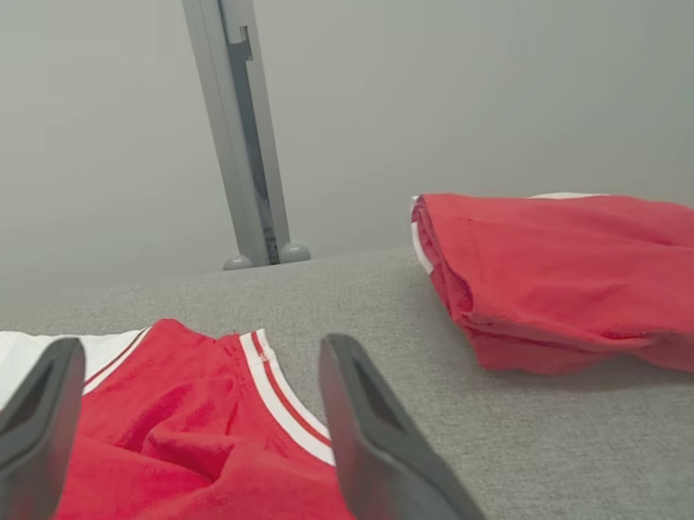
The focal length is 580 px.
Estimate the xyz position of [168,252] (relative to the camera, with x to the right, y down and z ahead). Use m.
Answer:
(-0.229, -0.009, 0.741)

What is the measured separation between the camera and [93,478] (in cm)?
22.3

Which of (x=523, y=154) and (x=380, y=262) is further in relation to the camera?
(x=523, y=154)

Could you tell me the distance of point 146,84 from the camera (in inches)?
25.14

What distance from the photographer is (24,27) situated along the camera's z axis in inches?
23.23

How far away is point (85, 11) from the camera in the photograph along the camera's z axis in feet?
1.95

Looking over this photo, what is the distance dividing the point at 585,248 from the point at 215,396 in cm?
18.7

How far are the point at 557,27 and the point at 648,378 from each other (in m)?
0.48

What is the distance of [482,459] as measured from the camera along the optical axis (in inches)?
10.01

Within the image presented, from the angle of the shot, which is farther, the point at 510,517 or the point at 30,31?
the point at 30,31

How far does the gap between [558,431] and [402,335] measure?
0.309 feet

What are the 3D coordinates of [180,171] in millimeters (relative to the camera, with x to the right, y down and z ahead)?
(-199, -107, 692)

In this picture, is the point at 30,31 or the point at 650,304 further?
the point at 30,31

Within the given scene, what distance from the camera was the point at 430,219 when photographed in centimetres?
32.1

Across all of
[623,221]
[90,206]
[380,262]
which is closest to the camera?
[623,221]

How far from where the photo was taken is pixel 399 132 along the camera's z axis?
0.71 meters

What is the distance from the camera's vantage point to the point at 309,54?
2.159 feet

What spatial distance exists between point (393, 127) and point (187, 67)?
24.4 cm

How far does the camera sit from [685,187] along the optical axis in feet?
2.51

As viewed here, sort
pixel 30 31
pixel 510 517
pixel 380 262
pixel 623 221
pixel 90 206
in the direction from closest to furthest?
pixel 510 517 → pixel 623 221 → pixel 380 262 → pixel 30 31 → pixel 90 206

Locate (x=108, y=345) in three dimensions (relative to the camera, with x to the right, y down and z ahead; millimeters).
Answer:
(-143, 53, 339)

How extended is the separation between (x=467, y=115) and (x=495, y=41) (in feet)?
0.26
